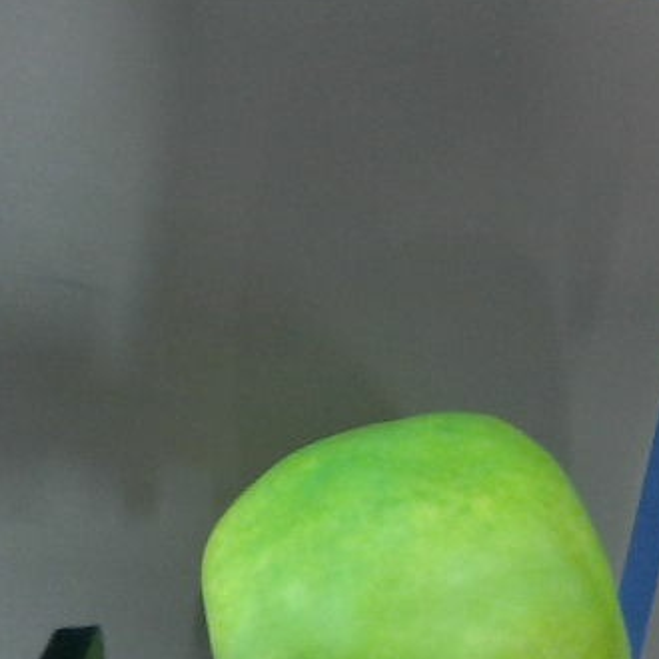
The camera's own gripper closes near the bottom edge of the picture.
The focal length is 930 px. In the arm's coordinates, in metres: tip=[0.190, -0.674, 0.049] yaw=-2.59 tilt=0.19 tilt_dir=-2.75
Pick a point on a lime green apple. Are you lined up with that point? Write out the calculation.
Lime green apple: at (408, 586)
Where the gripper would land: (380, 643)
Offset right in the picture ≈ 0.001 m
Offset up in the picture ≈ 0.017 m
Picture right, in the arm's axes = (cos(yaw), sin(yaw)) = (cos(-2.59), sin(-2.59)) = (-0.852, -0.524)
Picture up, in the arm's axes = (-sin(yaw), cos(yaw)) = (0.524, -0.852)
Move = offset right × picture right + offset up × picture up = 0.001 × (-0.852, -0.524) + 0.017 × (0.524, -0.852) = (0.008, -0.015) m
Target = tip + move = (0.190, -0.674) + (0.008, -0.015) = (0.198, -0.689) m
Length of the move = √(0.008² + (-0.015)²) = 0.017 m
Lined up (within 0.02 m)? 0.017 < 0.02, so yes
